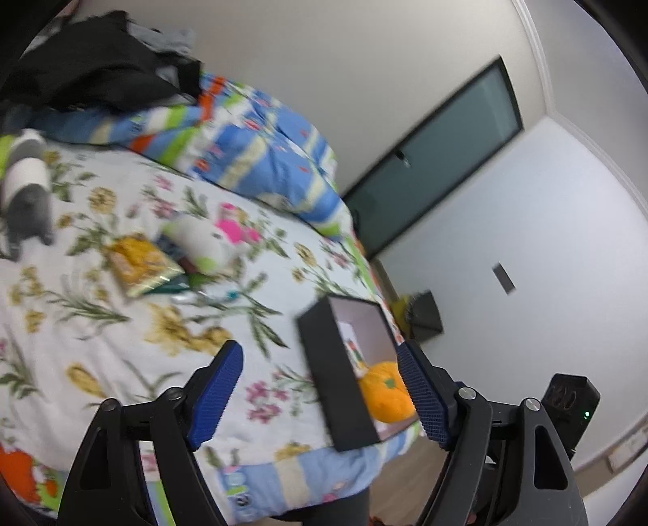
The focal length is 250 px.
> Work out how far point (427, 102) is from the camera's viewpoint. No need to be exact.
4 feet
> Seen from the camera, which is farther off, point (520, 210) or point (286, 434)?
Point (520, 210)
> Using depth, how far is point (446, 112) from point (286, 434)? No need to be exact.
6 feet
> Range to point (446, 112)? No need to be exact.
4 feet
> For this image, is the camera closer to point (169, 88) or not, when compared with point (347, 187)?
Yes
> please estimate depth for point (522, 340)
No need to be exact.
5 feet
